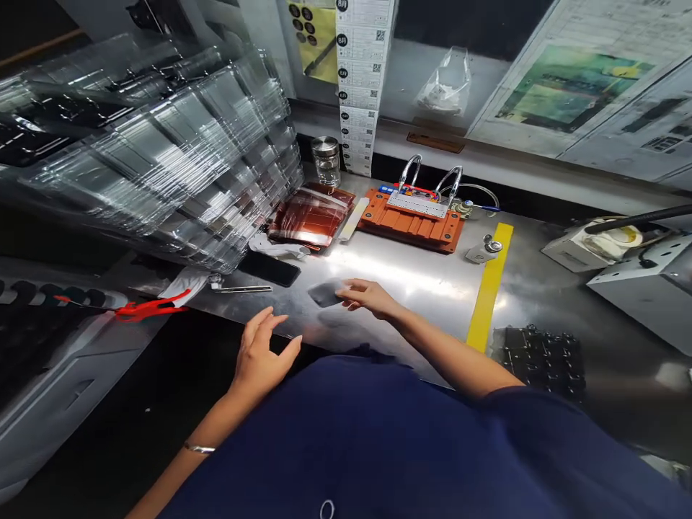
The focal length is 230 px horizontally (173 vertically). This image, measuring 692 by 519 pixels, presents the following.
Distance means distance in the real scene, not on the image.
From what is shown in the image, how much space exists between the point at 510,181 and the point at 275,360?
77.0cm

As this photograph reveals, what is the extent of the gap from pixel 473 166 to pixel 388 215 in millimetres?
287

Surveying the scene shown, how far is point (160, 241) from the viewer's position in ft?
1.31

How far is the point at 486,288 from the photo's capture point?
632 millimetres

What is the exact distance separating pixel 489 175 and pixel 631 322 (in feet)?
2.41

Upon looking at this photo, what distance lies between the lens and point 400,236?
0.66 metres

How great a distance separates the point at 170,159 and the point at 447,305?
2.367ft

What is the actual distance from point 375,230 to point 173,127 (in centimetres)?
50.0

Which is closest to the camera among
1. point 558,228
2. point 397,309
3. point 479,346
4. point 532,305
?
point 397,309

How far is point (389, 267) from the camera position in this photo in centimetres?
67.4

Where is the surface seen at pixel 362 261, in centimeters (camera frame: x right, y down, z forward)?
(5.2, 0.6, 67.7)

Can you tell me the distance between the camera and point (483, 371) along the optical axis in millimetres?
328

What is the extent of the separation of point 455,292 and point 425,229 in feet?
0.85

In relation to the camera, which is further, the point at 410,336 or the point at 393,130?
the point at 393,130

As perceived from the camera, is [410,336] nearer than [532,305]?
Yes

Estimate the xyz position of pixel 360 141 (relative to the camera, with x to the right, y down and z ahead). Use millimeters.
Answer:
(42, -423, 600)

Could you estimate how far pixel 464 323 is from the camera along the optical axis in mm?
617

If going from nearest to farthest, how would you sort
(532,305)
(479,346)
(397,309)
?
(397,309), (479,346), (532,305)

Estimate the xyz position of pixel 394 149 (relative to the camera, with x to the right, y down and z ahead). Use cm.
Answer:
(13.8, -41.0, 62.2)

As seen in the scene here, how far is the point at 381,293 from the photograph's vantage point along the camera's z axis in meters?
0.39

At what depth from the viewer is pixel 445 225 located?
613mm

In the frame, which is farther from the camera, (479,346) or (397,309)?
(479,346)

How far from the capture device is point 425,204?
0.62 metres
